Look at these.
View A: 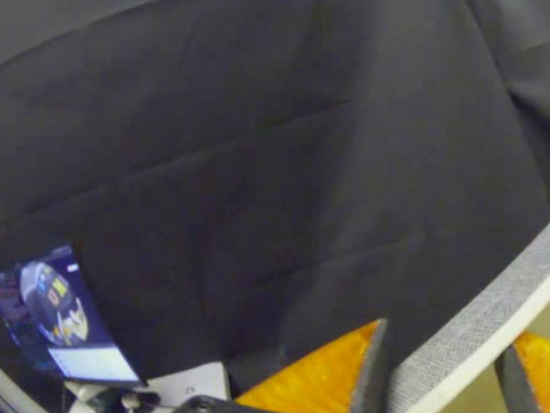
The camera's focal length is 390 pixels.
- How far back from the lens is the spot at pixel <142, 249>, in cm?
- The distance from the camera to the spot at pixel <142, 249> is 87.0 centimetres.
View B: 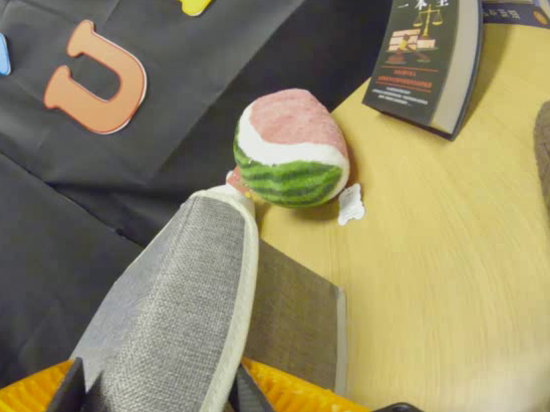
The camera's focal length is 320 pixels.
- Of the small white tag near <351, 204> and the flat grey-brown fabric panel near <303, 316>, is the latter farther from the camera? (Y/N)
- N
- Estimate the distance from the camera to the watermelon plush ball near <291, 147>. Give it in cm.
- Judging by eye, the watermelon plush ball near <291, 147> is 37.6 centimetres from the camera.
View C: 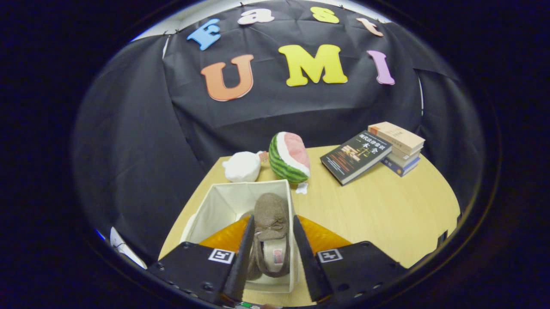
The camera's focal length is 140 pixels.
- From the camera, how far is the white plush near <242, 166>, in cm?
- The depth of the white plush near <242, 166> is 50.6 centimetres.
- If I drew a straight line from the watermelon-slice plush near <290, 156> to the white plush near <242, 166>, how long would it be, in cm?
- The distance of the watermelon-slice plush near <290, 156> from the white plush near <242, 166> is about 18.6 centimetres.
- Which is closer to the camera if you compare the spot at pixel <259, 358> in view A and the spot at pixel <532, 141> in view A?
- The spot at pixel <259, 358> in view A and the spot at pixel <532, 141> in view A differ in depth, and the closer of them is the spot at pixel <532, 141> in view A.
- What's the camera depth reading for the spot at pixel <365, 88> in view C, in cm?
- The z-distance from the camera to the spot at pixel <365, 88> in view C is 62.6 centimetres.
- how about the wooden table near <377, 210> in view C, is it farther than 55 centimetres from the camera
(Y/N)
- N
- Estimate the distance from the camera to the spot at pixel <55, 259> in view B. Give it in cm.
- Along the camera's viewing axis, the spot at pixel <55, 259> in view B is 80.0 centimetres out.
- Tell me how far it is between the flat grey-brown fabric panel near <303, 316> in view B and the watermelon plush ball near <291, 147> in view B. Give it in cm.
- From the flat grey-brown fabric panel near <303, 316> in view B to the watermelon plush ball near <291, 147> in view B it is 22.9 centimetres.
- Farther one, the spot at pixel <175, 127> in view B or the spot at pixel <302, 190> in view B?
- Of the spot at pixel <175, 127> in view B and the spot at pixel <302, 190> in view B, the one sitting further away is the spot at pixel <175, 127> in view B.
